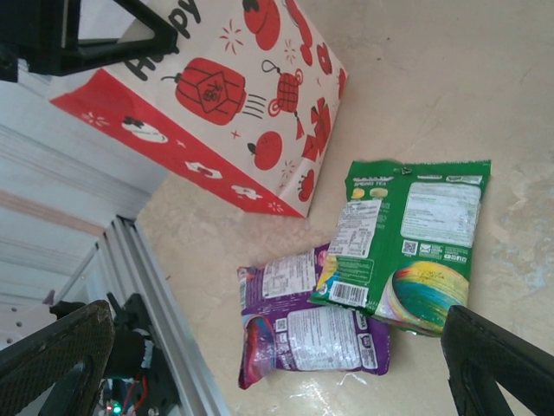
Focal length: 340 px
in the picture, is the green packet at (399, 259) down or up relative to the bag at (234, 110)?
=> Down
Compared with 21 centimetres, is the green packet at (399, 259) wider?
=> Nope
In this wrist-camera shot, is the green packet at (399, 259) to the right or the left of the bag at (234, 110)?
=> Right
